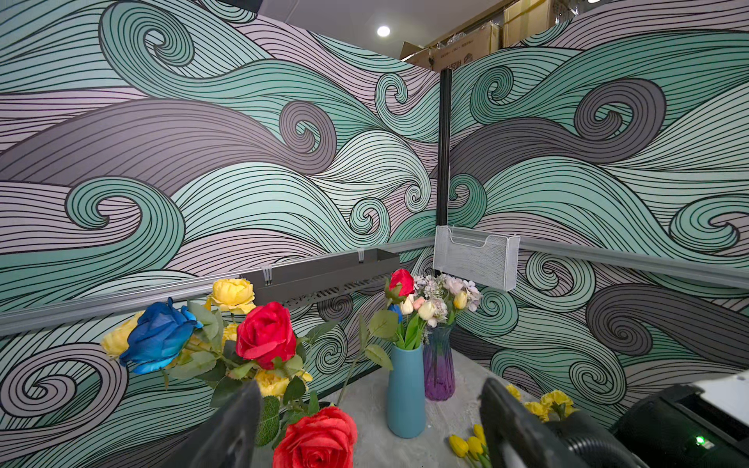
[request] How far ahead along the tool axis is the big yellow rose near (x=232, y=296) from the TCP? Report lengths in centimeters.
[reply] Still 22.1cm.
[request] Relative to the gripper, how far over to the left or right is the big yellow rose near (x=232, y=296)? Report lengths in centimeters.
[reply] Looks like 18.5cm left.
